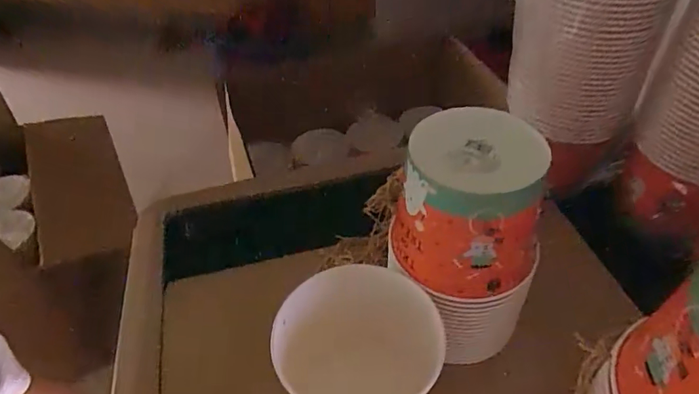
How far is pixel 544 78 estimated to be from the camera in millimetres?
617

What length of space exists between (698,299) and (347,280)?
31.1cm

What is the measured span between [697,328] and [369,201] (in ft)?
1.645

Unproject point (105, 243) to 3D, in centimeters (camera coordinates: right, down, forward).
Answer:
(-71.0, 13.4, 141.4)

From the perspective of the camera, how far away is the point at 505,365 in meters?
0.564

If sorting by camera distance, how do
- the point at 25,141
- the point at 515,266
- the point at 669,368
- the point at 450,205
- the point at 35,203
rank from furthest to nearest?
the point at 25,141
the point at 35,203
the point at 515,266
the point at 450,205
the point at 669,368

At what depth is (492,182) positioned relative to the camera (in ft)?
1.422

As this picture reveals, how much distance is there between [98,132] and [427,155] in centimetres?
137.3

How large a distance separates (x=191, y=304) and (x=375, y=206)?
0.333m

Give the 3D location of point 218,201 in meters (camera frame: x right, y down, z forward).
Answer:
(-0.215, 0.008, 0.801)

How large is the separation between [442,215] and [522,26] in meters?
0.298

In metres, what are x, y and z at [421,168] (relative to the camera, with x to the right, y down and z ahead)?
(0.065, -0.026, 0.442)

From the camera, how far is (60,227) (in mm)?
1400

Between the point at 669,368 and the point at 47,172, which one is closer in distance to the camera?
the point at 669,368

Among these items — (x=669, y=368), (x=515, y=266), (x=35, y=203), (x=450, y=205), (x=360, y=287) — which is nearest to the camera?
(x=669, y=368)

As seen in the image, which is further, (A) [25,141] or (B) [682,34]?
(A) [25,141]

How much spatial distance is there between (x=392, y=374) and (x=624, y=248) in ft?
1.248

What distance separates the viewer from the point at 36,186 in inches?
56.44

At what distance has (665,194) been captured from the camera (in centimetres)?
62.8

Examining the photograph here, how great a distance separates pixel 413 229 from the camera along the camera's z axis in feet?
1.543

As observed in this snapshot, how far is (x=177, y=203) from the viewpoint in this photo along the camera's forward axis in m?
0.813

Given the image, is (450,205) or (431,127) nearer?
(450,205)

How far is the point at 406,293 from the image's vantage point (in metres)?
0.514
